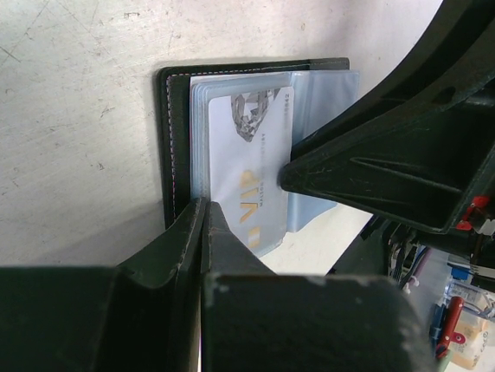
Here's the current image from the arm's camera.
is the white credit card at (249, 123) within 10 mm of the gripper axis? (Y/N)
N
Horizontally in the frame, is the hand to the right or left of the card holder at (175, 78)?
right
